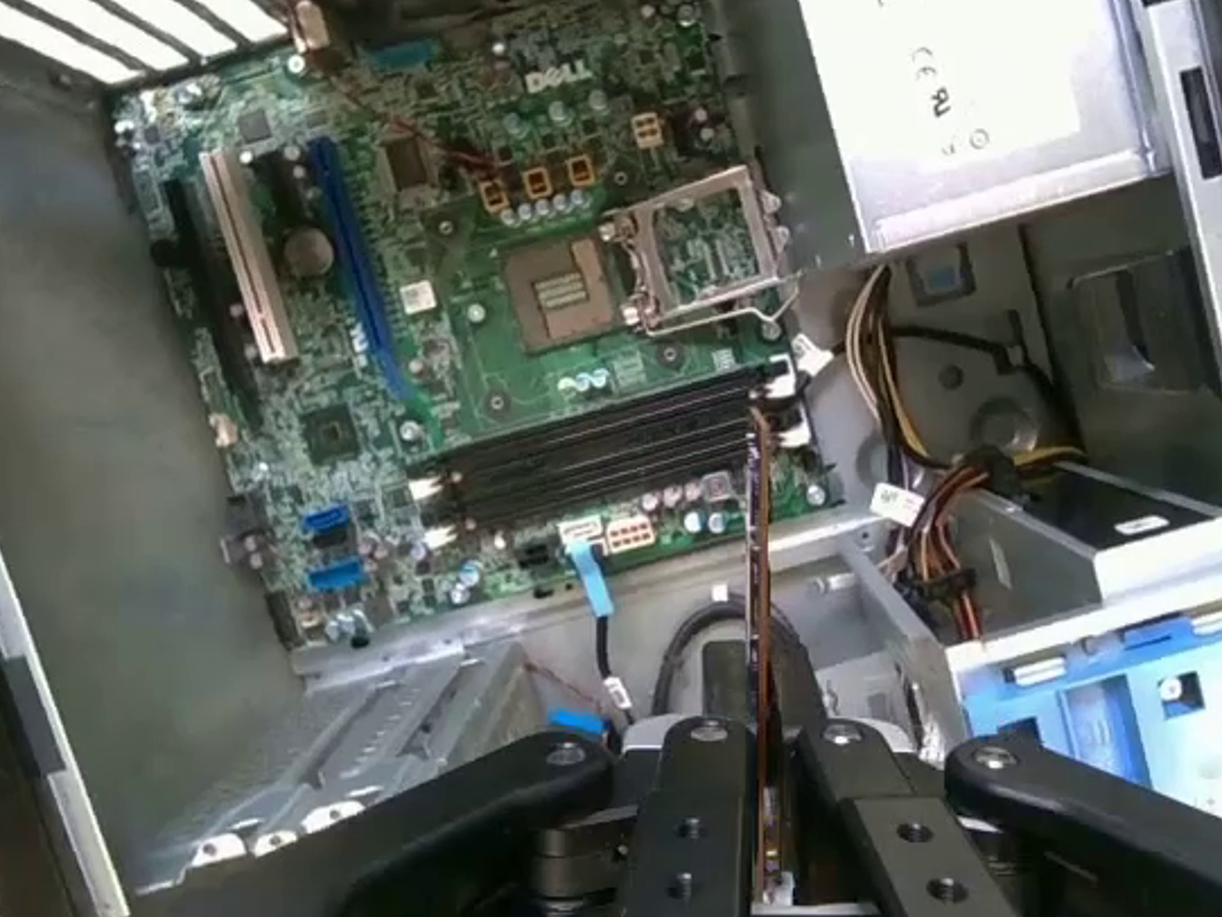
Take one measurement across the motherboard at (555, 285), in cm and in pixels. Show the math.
Real size ≈ 24.5 cm
Endpoints: (199, 379), (773, 228)
Size in the image = sqrt((773 - 199)^2 + (379 - 228)^2) = 594 px
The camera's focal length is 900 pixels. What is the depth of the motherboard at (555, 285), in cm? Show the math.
Depth = focal length * real size / size in the image = 900 * 24.5 / 594 = 37.1 cm
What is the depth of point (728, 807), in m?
0.096
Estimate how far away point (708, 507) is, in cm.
37.5
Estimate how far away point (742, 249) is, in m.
0.366
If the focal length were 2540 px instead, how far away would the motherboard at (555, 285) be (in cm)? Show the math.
Depth = focal length * real size / size in the image = 2540 * 24.5 / 594 = 104.8 cm
